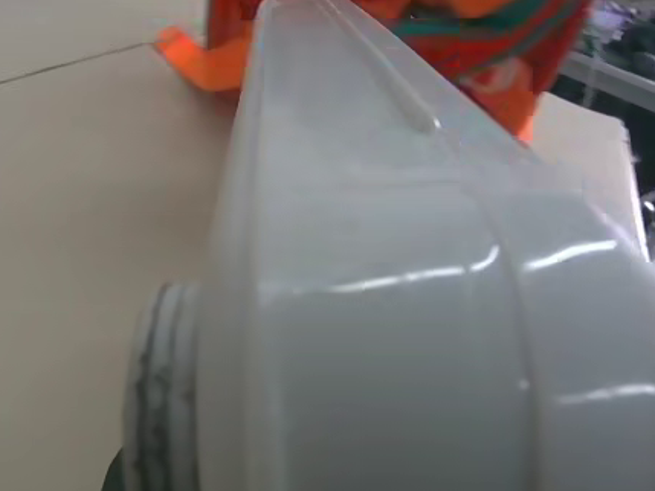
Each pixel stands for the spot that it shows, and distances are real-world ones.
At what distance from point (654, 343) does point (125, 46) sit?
40.3 centimetres

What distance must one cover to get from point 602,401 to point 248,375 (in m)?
0.030

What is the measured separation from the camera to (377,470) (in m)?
0.048

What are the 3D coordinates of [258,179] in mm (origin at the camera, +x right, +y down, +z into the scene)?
(-8, -7, 68)

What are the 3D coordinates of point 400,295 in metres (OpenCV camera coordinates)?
(0.006, 0.004, 0.054)

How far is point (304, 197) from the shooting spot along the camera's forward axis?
6.5 cm

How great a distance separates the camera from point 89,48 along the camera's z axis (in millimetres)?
376

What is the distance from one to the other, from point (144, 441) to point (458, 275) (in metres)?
0.033

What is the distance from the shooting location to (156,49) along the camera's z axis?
0.399 m

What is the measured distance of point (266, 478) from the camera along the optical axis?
0.154 ft

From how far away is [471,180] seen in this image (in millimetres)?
69

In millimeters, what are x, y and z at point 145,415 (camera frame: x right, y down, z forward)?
(-17, 16, 54)

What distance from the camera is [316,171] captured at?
0.231 ft

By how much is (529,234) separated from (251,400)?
31mm

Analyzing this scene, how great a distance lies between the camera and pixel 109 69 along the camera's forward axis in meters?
0.354

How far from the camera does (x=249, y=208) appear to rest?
2.50 inches

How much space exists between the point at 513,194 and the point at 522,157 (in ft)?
0.040
